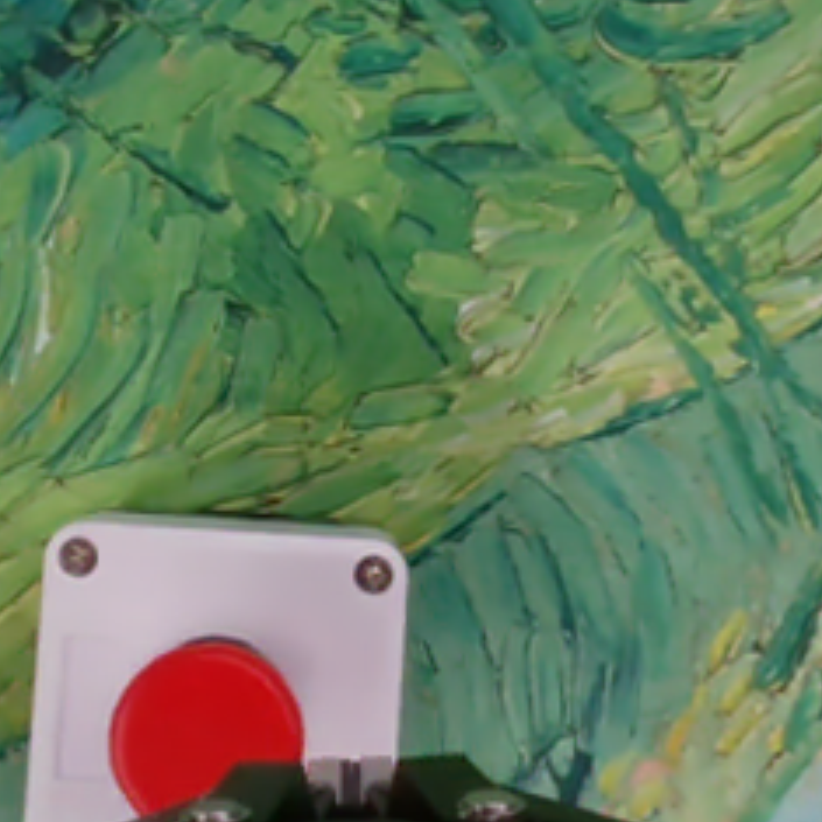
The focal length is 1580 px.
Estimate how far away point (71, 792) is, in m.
0.307
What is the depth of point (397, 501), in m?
0.379
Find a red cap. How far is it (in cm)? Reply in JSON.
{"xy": [204, 722], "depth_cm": 28.4}
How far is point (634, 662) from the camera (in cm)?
37.9
